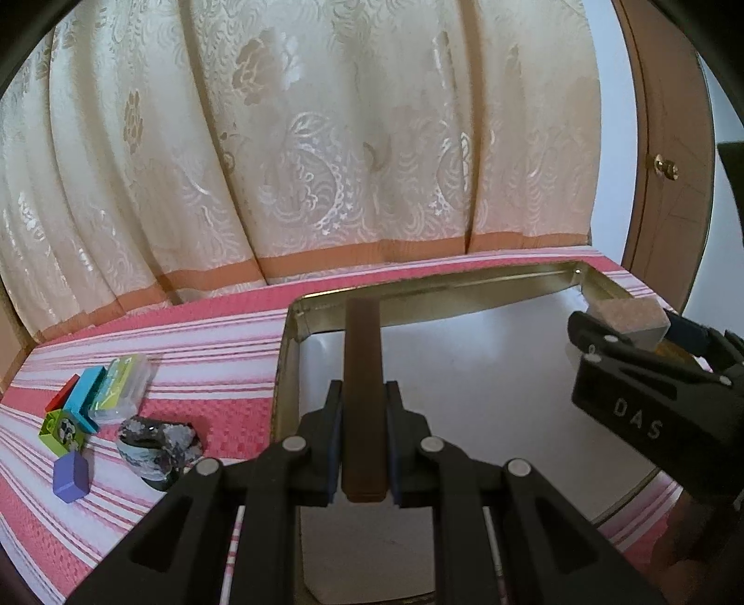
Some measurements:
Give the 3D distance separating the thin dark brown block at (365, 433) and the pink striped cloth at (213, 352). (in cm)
Close to 21.5 centimetres.

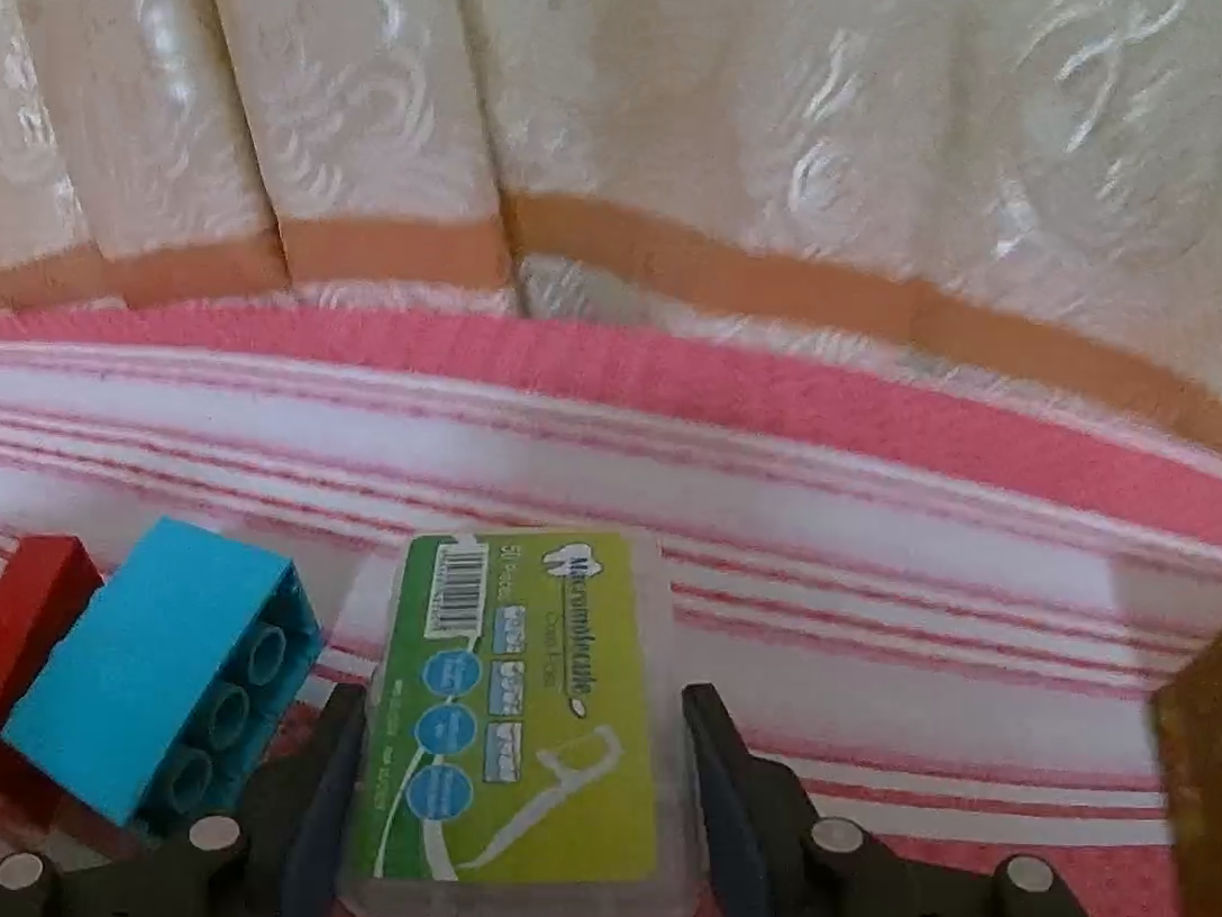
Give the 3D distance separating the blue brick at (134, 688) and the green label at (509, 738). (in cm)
Close to 7.2 centimetres.

